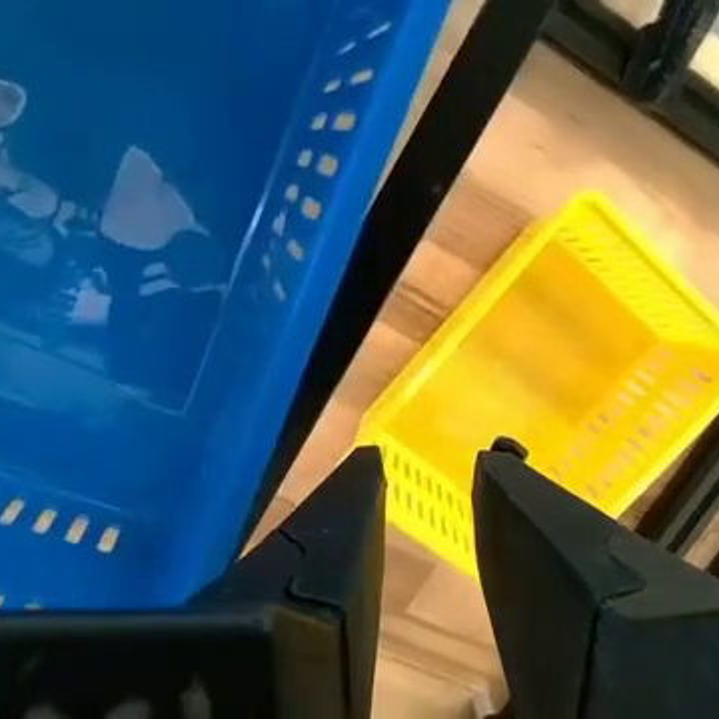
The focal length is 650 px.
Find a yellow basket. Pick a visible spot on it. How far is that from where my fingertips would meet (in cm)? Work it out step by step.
Where the fingertips would meet: at (432, 472), depth ≈ 10.9 cm
Yellow basket: at (584, 360), depth ≈ 32.0 cm
Ahead = object depth − fingertip depth = 32.0 − 10.9 = 21.1 cm
Right of the fingertips ≈ 9.6 cm
Down from the fingertips ≈ -1.9 cm
Distance = √(ahead² + right² + down²) = √(21.1² + 9.6² + (-1.9)²) = 23.3 cm
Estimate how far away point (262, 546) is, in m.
0.069
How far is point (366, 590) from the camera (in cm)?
7.0
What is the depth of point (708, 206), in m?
0.306
